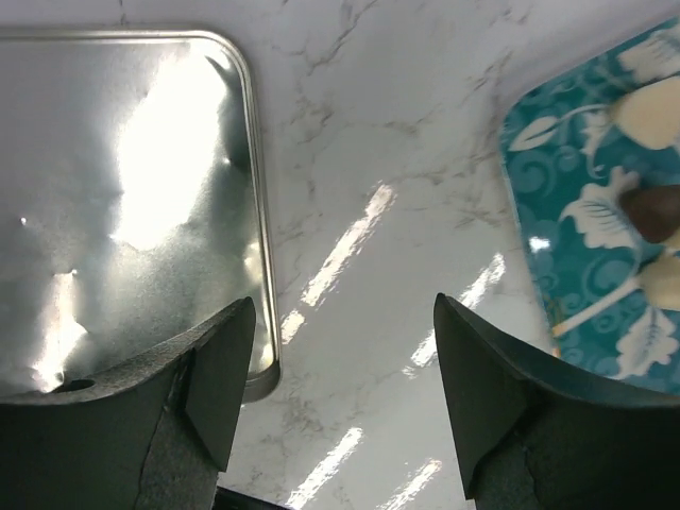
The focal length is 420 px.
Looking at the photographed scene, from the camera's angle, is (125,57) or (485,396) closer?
(485,396)

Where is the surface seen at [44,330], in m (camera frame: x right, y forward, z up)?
(-0.152, 0.207, -0.037)

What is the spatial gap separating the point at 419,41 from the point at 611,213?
13.8cm

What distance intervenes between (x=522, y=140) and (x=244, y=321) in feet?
0.507

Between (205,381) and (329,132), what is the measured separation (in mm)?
127

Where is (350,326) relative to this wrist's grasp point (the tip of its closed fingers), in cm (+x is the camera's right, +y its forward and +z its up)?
(0.4, 8.3, -2.0)

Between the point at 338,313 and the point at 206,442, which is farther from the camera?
the point at 338,313

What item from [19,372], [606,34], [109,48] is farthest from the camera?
[19,372]

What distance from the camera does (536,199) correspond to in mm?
213

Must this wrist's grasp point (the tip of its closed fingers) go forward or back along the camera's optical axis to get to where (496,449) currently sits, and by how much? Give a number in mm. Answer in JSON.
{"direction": "back", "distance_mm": 63}

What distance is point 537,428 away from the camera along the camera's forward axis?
0.068 meters

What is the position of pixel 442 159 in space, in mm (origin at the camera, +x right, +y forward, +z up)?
(47, 202, 47)

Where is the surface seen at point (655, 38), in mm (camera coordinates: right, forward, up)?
(141, 188, 99)

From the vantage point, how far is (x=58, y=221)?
0.187 m

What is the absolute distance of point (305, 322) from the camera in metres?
0.227

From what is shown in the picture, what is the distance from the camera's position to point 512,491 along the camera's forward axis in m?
0.080

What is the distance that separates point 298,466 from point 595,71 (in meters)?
0.278

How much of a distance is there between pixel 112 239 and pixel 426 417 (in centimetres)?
21.0

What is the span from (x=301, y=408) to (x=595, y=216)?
0.653ft

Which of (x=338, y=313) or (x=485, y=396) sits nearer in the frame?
(x=485, y=396)

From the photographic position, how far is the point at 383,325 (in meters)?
0.235

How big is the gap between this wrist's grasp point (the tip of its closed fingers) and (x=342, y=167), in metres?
0.077

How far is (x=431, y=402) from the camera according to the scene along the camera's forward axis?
26.3cm

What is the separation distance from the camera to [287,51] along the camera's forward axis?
0.174m

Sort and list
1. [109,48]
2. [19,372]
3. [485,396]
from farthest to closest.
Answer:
1. [19,372]
2. [109,48]
3. [485,396]

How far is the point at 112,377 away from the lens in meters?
0.079

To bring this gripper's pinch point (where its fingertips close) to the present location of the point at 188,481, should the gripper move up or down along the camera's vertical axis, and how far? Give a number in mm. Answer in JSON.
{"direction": "down", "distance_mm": 30}
